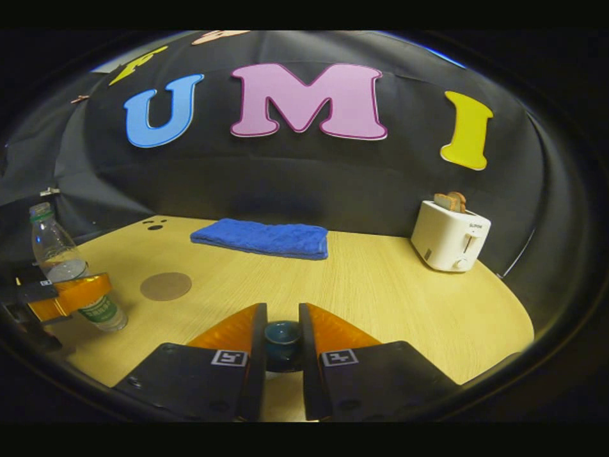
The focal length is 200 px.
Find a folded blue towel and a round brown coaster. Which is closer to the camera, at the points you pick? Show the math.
Folded blue towel: pixel (260, 238), depth ≈ 48.9 cm
Round brown coaster: pixel (166, 286), depth ≈ 30.7 cm
Comparison: 30.7 < 48.9
Closer to the camera: round brown coaster
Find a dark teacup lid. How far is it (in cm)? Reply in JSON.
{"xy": [282, 333], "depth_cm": 10.6}
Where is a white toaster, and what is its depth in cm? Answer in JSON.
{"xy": [450, 237], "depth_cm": 32.0}
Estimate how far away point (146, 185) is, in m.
0.625
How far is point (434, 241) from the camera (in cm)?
37.8
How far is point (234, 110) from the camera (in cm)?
43.7
